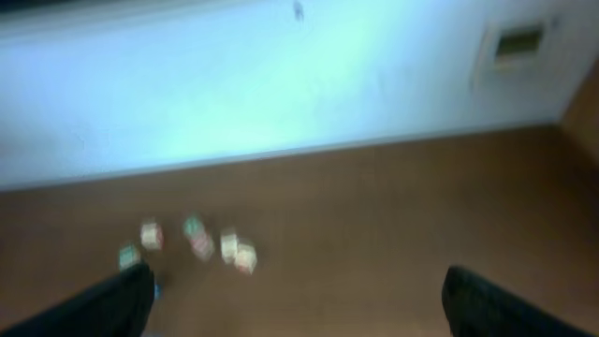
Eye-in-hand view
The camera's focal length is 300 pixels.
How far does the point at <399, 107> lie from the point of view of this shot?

27.8 inches

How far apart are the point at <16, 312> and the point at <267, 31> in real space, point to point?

28.3 inches

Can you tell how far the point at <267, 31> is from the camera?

22.5 inches

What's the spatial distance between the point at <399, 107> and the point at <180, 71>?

19.3 inches

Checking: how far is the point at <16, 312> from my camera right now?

22.7 inches

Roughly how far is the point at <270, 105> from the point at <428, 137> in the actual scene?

15.8 inches

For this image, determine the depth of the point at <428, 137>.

29.9 inches

